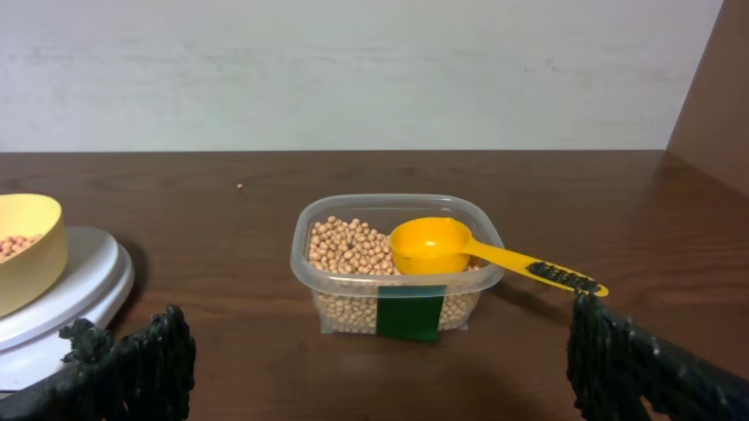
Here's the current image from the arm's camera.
(1) Give the straight-line distance between the white scale seen at column 89, row 291 and the tool tip. Answer in centimetres. Say it as you would aloud.
Solution: twenty-nine centimetres
(2) I need the approach-axis distance from the fingertips to the yellow scoop seen at column 435, row 244. Answer in centimetres. Say it as you would aloud.
Solution: twenty centimetres
(3) What lateral offset do the fingertips have to make up to be aligned with the pale yellow bowl seen at column 32, row 269? Answer in centimetres. Say it as you would aloud.
Solution: left: twenty-three centimetres
(4) In order to align with the yellow scoop seen at column 435, row 244, should the arm translate left or right?
Solution: right
(5) In the direction the gripper is pointing, how far off is the pale yellow bowl seen at column 32, row 269? Answer in centimetres. Say it as you would aloud.
Solution: fourteen centimetres
